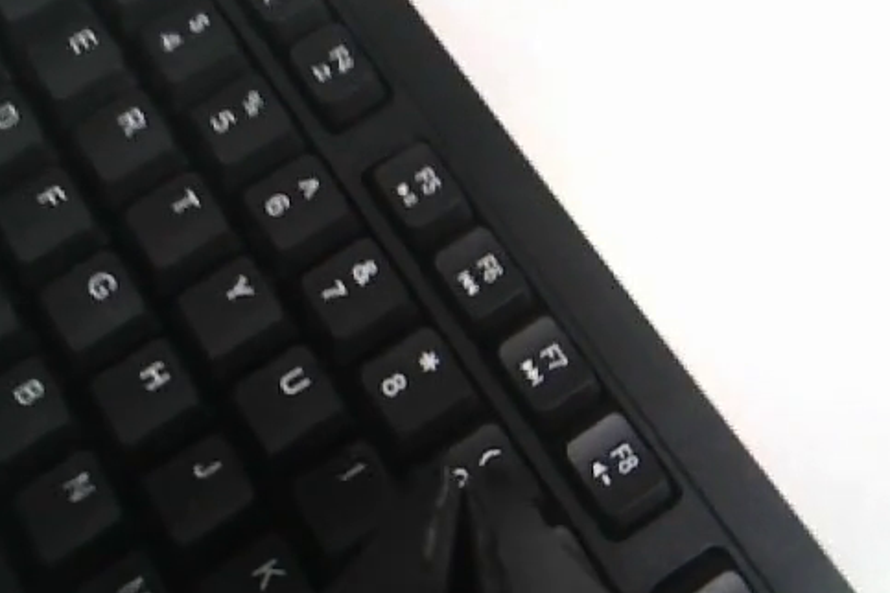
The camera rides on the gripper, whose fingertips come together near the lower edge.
To grasp the keyboard at (218, 269), the jaws have to slide left.
Seen from the wrist camera, the keyboard at (218, 269) sits off the gripper axis vertically, at 28 millimetres up.
The forward offset of the keyboard at (218, 269) from the gripper's fingertips along the gripper's axis is 49 millimetres.
